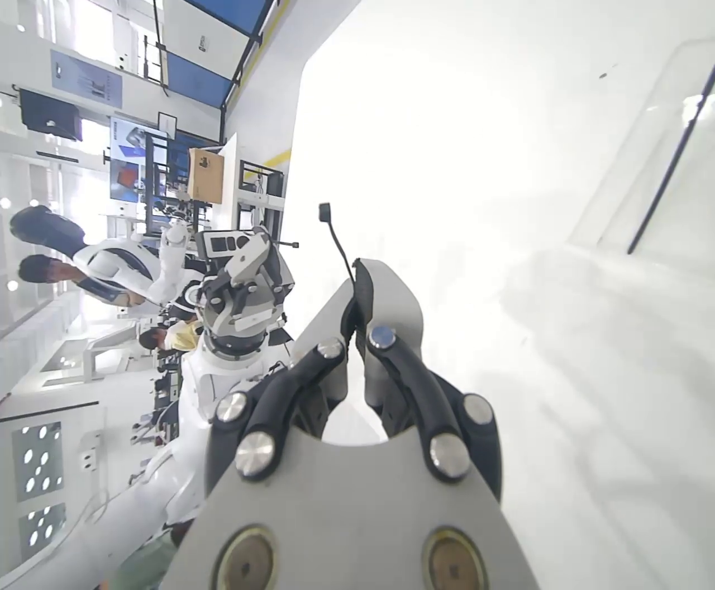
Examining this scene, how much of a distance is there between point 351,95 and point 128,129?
474.4cm

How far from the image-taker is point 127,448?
309.8cm

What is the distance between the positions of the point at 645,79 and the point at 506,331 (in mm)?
175

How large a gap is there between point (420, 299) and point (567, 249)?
13.9 cm

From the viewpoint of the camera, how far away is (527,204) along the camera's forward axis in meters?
0.190

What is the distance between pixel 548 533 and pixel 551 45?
34.1cm

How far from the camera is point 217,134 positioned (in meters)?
3.980

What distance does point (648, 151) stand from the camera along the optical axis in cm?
14.1

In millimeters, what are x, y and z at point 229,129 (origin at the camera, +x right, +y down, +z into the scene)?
(-2358, -2345, 3971)

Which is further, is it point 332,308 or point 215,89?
point 215,89

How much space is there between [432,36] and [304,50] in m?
2.452

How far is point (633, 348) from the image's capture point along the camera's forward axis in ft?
0.472

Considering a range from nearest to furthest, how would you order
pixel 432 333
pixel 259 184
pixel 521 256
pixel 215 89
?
pixel 521 256 → pixel 432 333 → pixel 259 184 → pixel 215 89

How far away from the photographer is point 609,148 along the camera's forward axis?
0.154 metres

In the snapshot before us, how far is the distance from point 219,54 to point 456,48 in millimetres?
4335

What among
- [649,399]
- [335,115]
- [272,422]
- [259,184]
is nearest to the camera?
[272,422]

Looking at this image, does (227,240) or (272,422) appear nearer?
(272,422)

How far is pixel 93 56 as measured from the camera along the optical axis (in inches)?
121.70

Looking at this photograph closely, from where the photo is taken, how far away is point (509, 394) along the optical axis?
0.196 metres

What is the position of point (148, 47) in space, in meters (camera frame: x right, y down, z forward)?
(-3.049, -3.054, 3.297)

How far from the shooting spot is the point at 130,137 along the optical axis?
3366mm

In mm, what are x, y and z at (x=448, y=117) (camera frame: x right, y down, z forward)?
(71, -158, 247)

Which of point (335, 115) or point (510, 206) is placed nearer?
point (510, 206)
